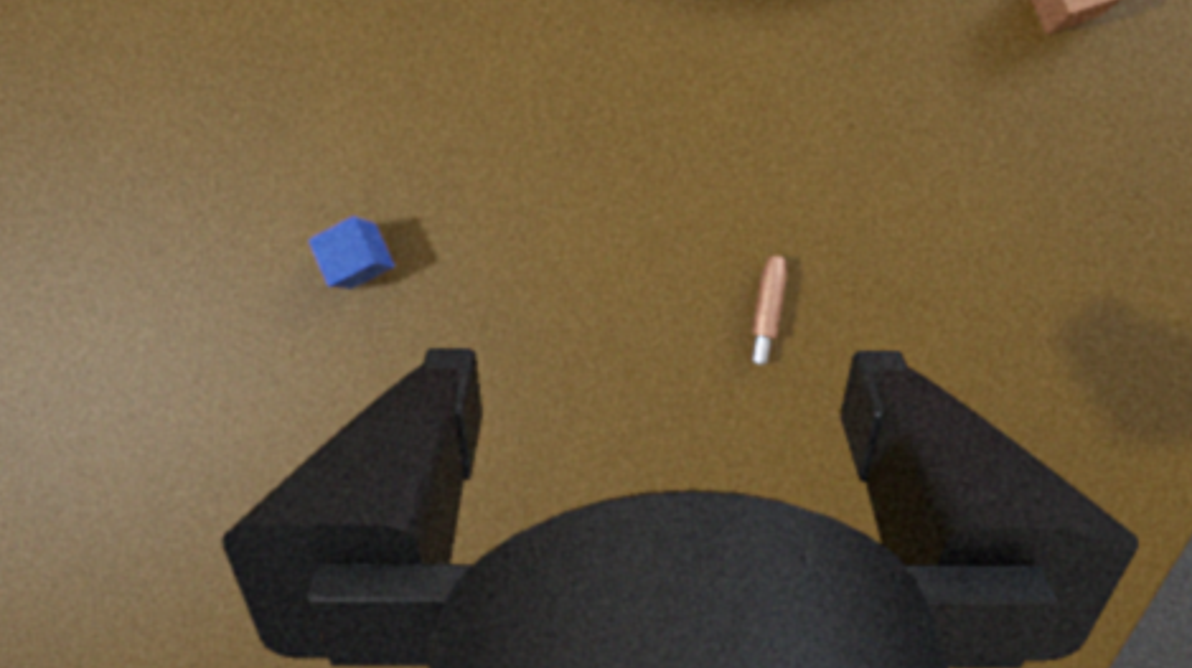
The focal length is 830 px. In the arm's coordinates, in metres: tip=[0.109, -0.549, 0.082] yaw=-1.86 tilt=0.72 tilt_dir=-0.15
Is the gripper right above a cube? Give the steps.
Cube: pixel (352, 252)
Where the gripper would land if lowered straight down: (688, 362)
Offset right in the picture ≈ -0.133 m
Offset up in the picture ≈ 0.043 m
Picture right, in the arm's axes = (cos(yaw), sin(yaw)) = (cos(-1.86), sin(-1.86)) = (-0.285, -0.958)
Picture up, in the arm's axes = (-sin(yaw), cos(yaw)) = (0.958, -0.285)
Move = offset right × picture right + offset up × picture up = -0.133 × (-0.285, -0.958) + 0.043 × (0.958, -0.285) = (0.079, 0.115) m
Target = tip + move = (0.109, -0.549) + (0.079, 0.115) = (0.188, -0.434) m
Length of the move = √(0.079² + 0.115²) = 0.140 m
Lined up (within 0.02 m)? 0.140 ≥ 0.02, so no
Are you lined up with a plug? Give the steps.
Plug: pixel (768, 308)
Where the gripper would land if lowered straight down: (688, 362)
Offset right in the picture ≈ 0.031 m
Offset up in the picture ≈ 0.021 m
Picture right, in the arm's axes = (cos(yaw), sin(yaw)) = (cos(-1.86), sin(-1.86)) = (-0.285, -0.958)
Picture up, in the arm's axes = (-sin(yaw), cos(yaw)) = (0.958, -0.285)
Move = offset right × picture right + offset up × picture up = 0.031 × (-0.285, -0.958) + 0.021 × (0.958, -0.285) = (0.011, -0.036) m
Target = tip + move = (0.109, -0.549) + (0.011, -0.036) = (0.120, -0.585) m
Length of the move = √(0.011² + (-0.036)²) = 0.038 m
Lined up (within 0.02 m)? 0.038 ≥ 0.02, so no
